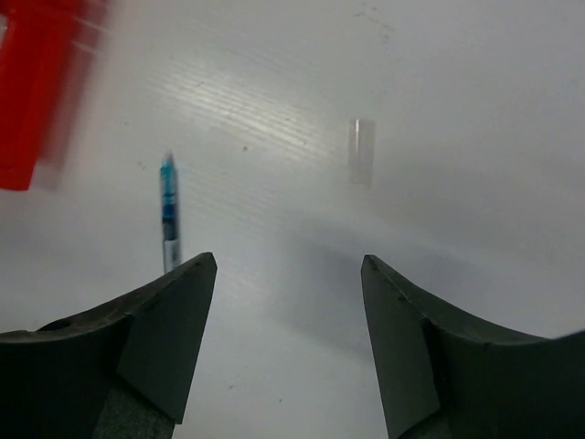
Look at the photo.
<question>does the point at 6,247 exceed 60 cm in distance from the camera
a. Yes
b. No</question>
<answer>b.</answer>
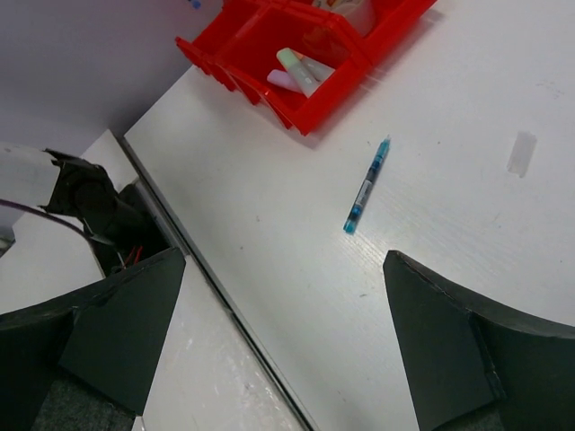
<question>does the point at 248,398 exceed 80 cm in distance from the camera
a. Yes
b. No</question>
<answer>b.</answer>
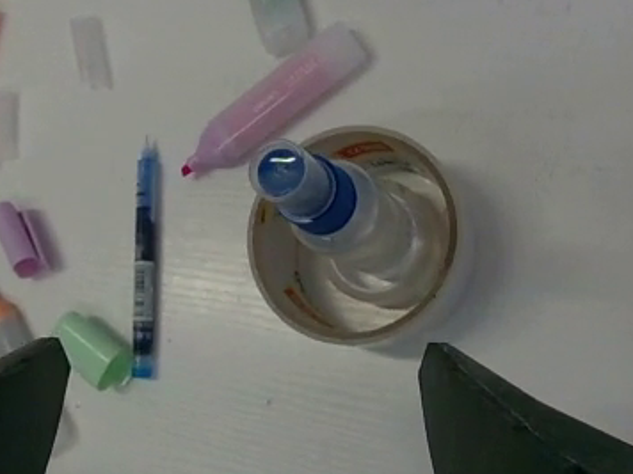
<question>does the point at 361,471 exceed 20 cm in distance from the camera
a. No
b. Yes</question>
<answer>b.</answer>
